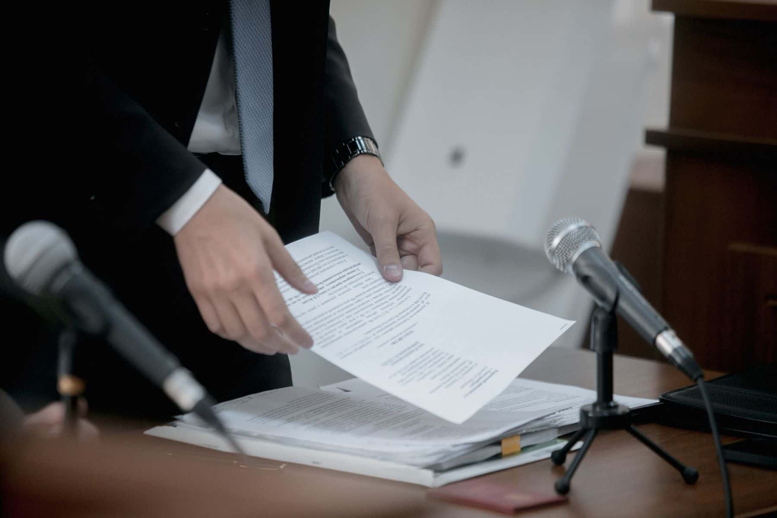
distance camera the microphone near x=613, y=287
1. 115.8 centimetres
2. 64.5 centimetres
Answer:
1
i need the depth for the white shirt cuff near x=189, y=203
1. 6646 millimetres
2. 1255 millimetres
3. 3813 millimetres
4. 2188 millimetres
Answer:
2
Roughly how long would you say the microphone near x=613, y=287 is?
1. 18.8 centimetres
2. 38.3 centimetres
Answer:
1
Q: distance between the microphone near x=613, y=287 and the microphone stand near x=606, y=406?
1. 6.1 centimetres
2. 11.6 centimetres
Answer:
2
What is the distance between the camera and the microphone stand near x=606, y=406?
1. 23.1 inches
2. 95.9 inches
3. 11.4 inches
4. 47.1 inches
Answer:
4
